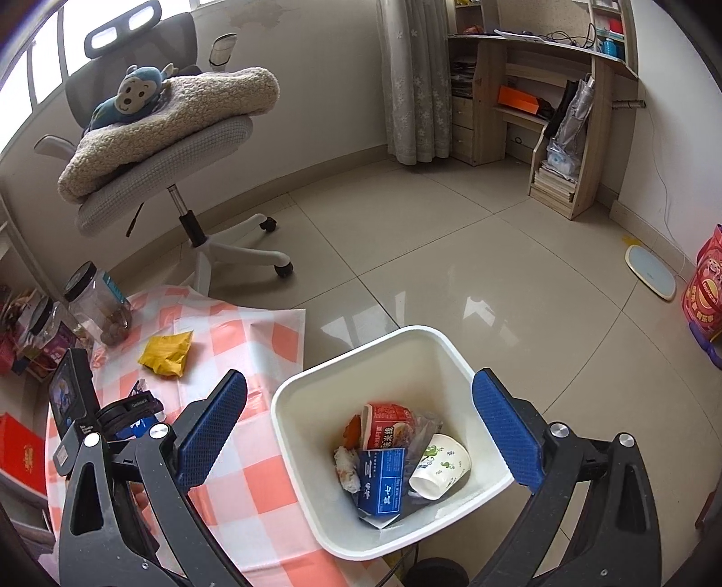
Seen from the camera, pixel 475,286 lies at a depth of 72.0cm.
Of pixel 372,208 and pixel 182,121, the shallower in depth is pixel 182,121.
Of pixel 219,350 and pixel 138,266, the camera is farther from pixel 138,266.
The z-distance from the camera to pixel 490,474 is 25.8cm.
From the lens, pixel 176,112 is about 36.5cm away.
